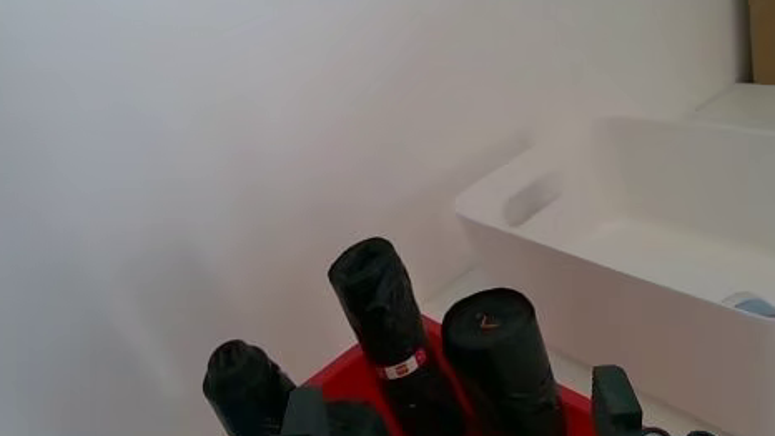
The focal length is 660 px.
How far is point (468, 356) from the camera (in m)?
0.301
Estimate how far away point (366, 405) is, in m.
0.284
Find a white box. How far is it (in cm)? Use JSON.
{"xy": [626, 232], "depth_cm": 62.4}
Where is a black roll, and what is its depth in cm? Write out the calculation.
Location: (493, 341)
Edges: (484, 430), (560, 408)
Apparent size = √((560 − 484)² + (430 − 408)²) = 79 px
Real size ≈ 3.9 cm
Depth = focal length × real size / apparent size = 660 × 3.9 / 79 = 32.6 cm
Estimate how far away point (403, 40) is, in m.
0.562
